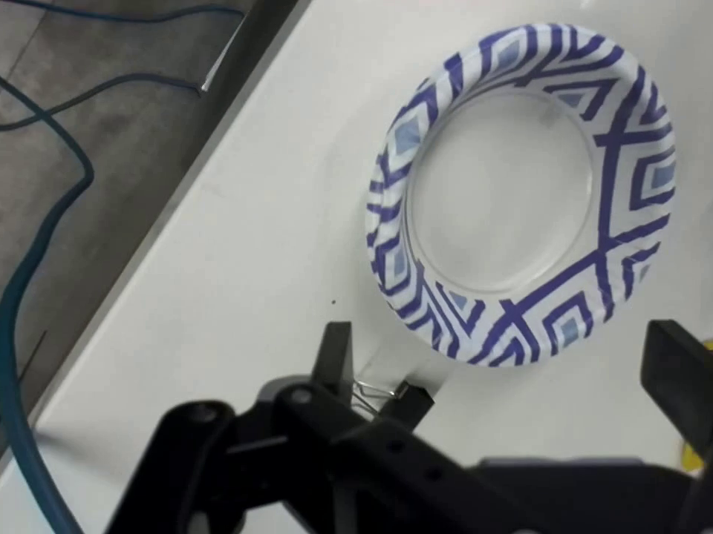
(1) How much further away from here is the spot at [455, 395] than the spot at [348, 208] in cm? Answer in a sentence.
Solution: Subtracting the depth of the spot at [348, 208] from that of the spot at [455, 395] gives 6.1 cm.
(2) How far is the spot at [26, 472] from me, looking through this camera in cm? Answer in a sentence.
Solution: The camera sees the spot at [26, 472] at a depth of 24.3 cm.
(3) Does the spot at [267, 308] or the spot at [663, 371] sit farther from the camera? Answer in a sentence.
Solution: When the spot at [267, 308] and the spot at [663, 371] are compared by camera distance, the farther is the spot at [267, 308].
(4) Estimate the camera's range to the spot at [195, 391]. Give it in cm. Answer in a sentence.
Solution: The camera sees the spot at [195, 391] at a depth of 27.1 cm.
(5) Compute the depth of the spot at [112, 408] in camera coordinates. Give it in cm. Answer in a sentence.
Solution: Relative to the camera, the spot at [112, 408] sits at a depth of 26.3 cm.
